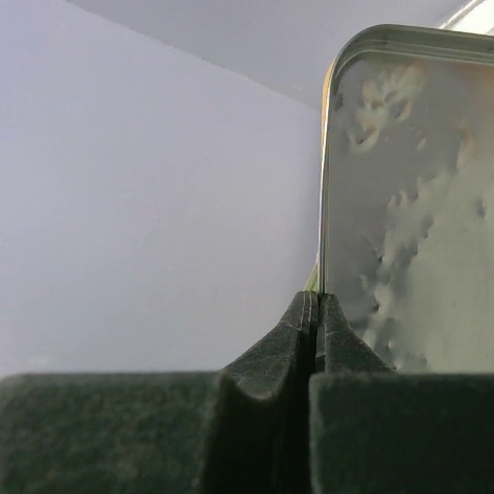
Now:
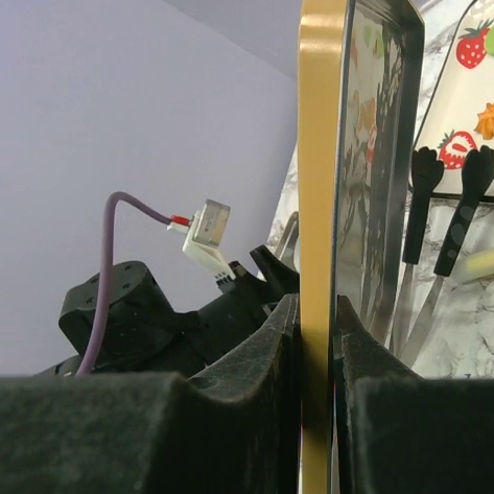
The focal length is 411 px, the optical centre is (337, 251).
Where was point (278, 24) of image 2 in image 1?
[302, 58]
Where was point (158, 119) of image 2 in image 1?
[194, 165]
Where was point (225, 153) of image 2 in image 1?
[261, 190]
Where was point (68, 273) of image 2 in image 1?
[122, 329]
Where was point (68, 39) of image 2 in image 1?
[104, 99]
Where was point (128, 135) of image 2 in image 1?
[168, 184]
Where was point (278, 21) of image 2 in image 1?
[302, 55]
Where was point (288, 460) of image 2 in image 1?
on the gripper
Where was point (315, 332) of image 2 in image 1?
moved
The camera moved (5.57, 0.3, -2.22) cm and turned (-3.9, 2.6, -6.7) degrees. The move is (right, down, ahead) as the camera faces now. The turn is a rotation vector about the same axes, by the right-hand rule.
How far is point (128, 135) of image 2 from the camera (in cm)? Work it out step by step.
In image 1: (168, 184)
Lens distortion: small
Without the rotation = (168, 184) rotated by (3.9, -2.6, 6.7) degrees = (154, 132)
Parallax in x = 154 - 128 = 26 px
Pixels from centre = 154 - 337 = -183 px
Depth = (focal length * move right - pixels from centre * move ahead) / parallax = (411 * 5.57 - (-183) * (-2.22)) / 26 = (2289.27 - 406.26) / 26 = 1883.01 / 26 = 72.4 cm
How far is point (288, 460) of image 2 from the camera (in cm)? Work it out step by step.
In image 1: it moves with the camera, so can't triangulate
Depth ~ 8.5 cm
